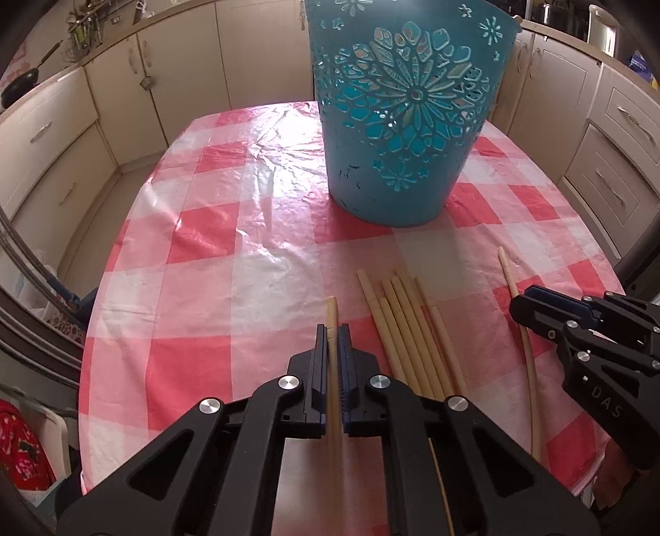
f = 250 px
(1) Okay, the surface at [404, 131] versus the surface at [292, 434]: which one's closer to the camera? Use a full sentence.
Solution: Comparing how far the surface at [404, 131] and the surface at [292, 434] are from the camera, the nearer is the surface at [292, 434].
(2) Given the surface at [476, 193] and the surface at [456, 413], return the one closer to the camera. Use a full sentence.
Solution: Of the surface at [476, 193] and the surface at [456, 413], the camera is closer to the surface at [456, 413].
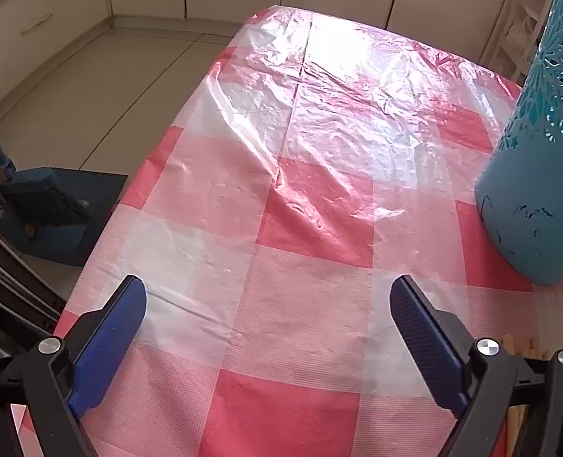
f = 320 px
(3) Okay, the surface at [81, 256] versus the surface at [245, 133]: which one's closer to the camera? Use a full sentence.
Solution: Comparing how far the surface at [81, 256] and the surface at [245, 133] are from the camera, the nearer is the surface at [245, 133].
(4) Given the surface at [269, 376] and the surface at [263, 282], return the one closer to the camera. Use a full sentence.
Solution: Of the surface at [269, 376] and the surface at [263, 282], the camera is closer to the surface at [269, 376].
